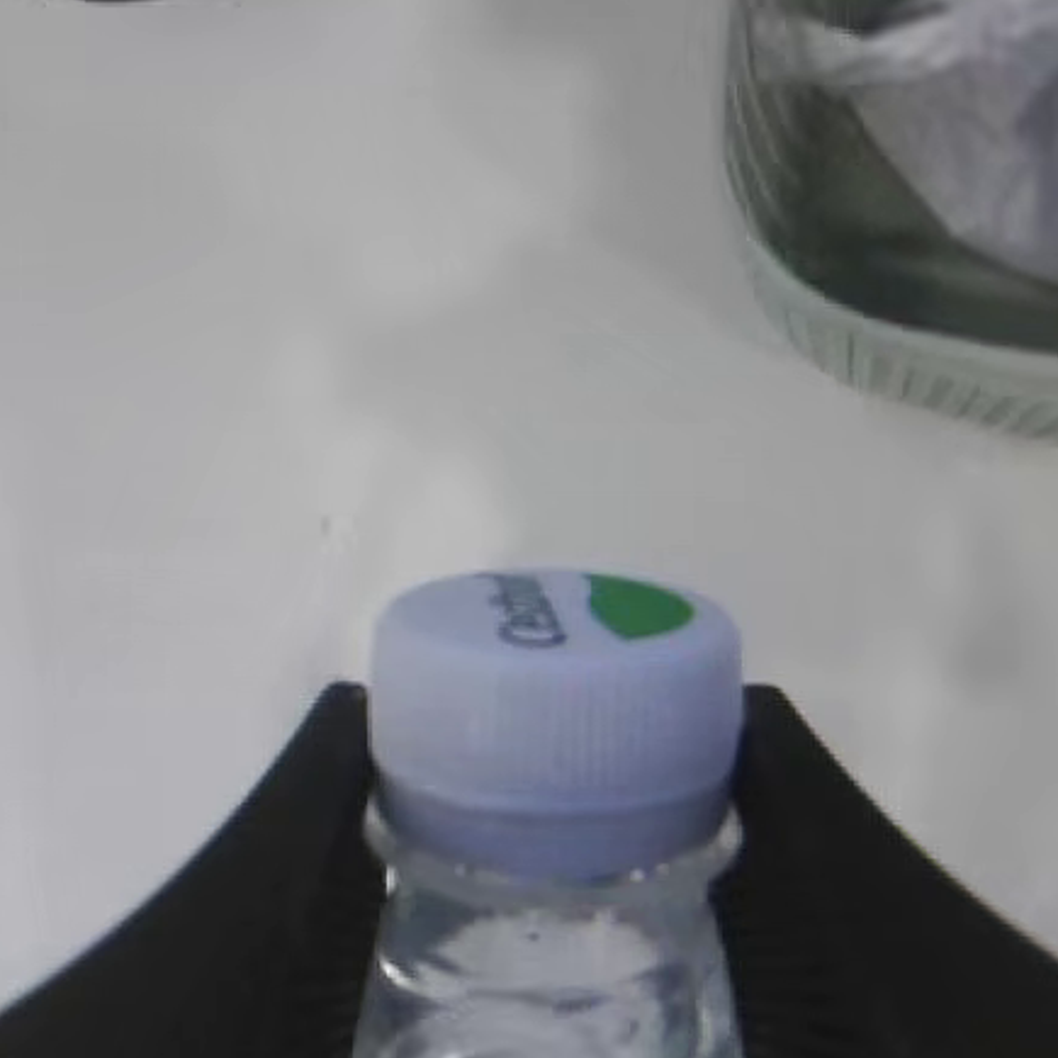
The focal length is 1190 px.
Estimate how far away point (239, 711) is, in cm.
29.0
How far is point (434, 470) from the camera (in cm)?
29.1
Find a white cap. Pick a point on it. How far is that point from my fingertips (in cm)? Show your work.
Where the fingertips would meet: pixel (545, 716), depth ≈ 12.1 cm
White cap: pixel (555, 726), depth ≈ 8.7 cm
Ahead = object depth - fingertip depth = 8.7 - 12.1 = -3.4 cm
Right of the fingertips ≈ 0.1 cm
Down from the fingertips ≈ -0.7 cm
Straight-line distance = sqrt(ahead^2 + right^2 + down^2) = sqrt((-3.4)^2 + 0.1^2 + (-0.7)^2) = 3.5 cm
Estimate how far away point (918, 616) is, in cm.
26.6
